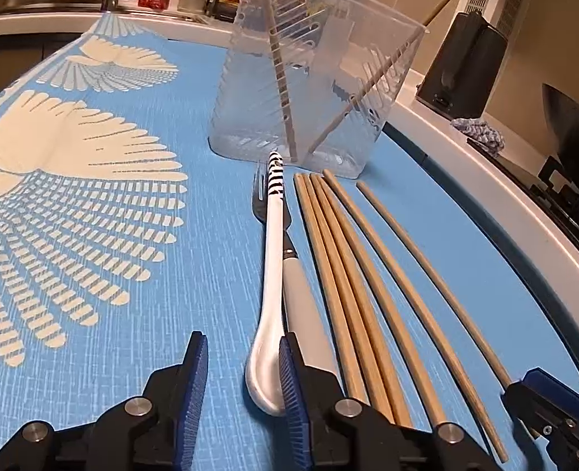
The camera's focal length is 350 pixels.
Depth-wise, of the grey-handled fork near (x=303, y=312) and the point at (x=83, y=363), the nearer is the point at (x=83, y=363).
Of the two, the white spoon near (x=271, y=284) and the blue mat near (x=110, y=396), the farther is the white spoon.
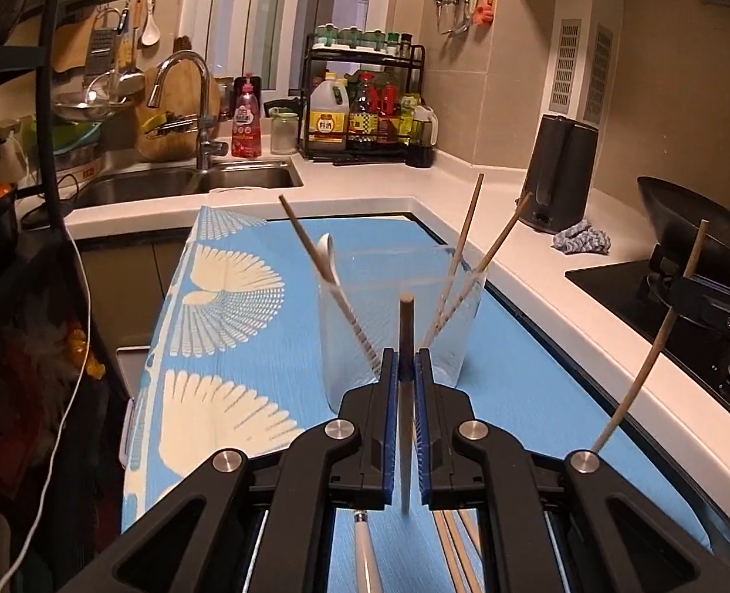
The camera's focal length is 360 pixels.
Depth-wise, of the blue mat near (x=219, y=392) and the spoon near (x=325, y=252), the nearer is the spoon.
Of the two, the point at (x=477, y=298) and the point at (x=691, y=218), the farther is the point at (x=691, y=218).
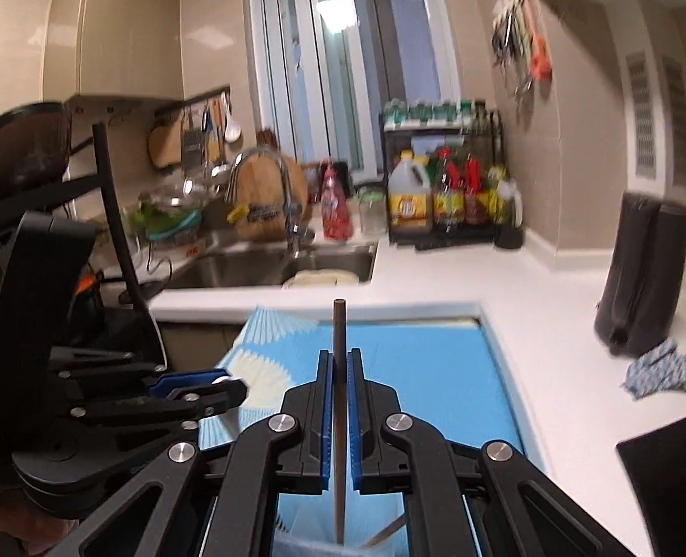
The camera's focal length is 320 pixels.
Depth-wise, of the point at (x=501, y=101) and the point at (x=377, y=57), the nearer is the point at (x=501, y=101).
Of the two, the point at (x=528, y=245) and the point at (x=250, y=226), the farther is the point at (x=250, y=226).
